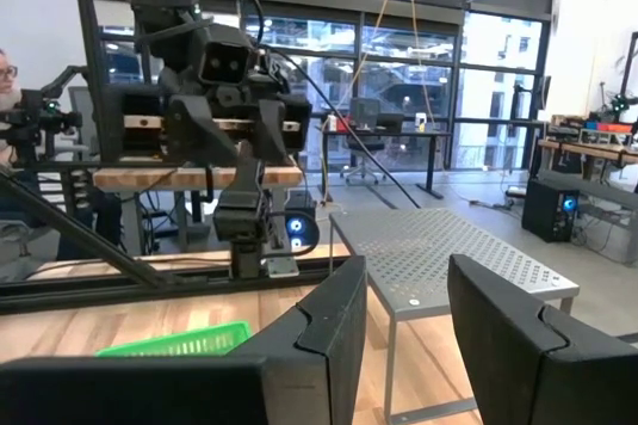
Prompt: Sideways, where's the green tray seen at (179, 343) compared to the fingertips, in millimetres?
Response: Lining my fingers up with the green tray seen at (179, 343) takes a sideways move of 235 mm left.

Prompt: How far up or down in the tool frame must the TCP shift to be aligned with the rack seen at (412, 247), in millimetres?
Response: In the tool frame, the vertical correction needed to align with the rack seen at (412, 247) is 168 mm down.

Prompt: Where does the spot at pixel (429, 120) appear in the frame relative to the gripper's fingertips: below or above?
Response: The spot at pixel (429, 120) appears above the gripper's fingertips in the frame.

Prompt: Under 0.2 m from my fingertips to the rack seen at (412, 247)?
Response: no

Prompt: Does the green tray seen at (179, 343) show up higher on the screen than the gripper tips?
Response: No.

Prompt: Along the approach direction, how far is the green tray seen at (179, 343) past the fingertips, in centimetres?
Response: The remaining forward travel before the fingers are even with the green tray seen at (179, 343) is 25.9 cm.

